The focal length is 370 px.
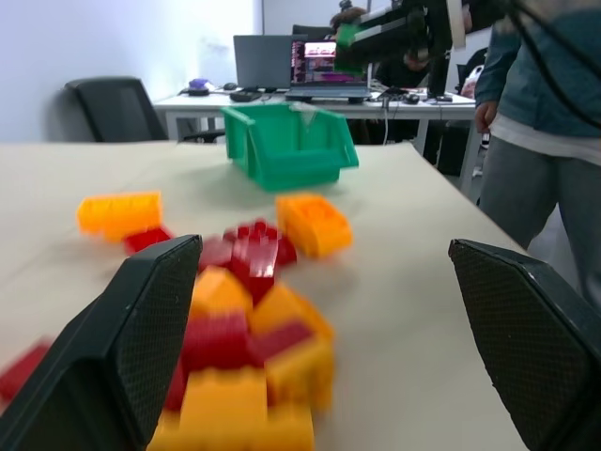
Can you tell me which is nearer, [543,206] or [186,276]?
[186,276]

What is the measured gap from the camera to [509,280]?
7.5 cm

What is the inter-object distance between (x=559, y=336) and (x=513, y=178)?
3.143ft

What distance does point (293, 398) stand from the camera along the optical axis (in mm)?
163

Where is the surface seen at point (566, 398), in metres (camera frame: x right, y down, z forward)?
(0.044, 0.028, 0.060)

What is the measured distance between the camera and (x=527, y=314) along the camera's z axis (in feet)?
0.226

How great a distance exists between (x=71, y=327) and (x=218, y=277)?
16.5 centimetres

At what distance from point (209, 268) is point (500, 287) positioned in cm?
20.8

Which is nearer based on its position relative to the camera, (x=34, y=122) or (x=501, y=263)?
(x=501, y=263)

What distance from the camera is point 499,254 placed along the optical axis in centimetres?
8.3

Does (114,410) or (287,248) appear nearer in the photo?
(114,410)

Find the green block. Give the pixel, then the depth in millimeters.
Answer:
[349,36], 297 millimeters

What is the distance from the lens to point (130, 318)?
6.2 centimetres

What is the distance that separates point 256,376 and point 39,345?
0.370ft

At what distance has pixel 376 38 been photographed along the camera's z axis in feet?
0.948

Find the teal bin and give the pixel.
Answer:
(287, 151)

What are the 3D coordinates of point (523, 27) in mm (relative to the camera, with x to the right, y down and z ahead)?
(178, -159, 292)

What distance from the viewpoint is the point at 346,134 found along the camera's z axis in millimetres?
496

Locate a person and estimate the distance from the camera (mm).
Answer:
[535,141], 843 mm

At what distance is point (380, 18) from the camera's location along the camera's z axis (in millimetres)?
294
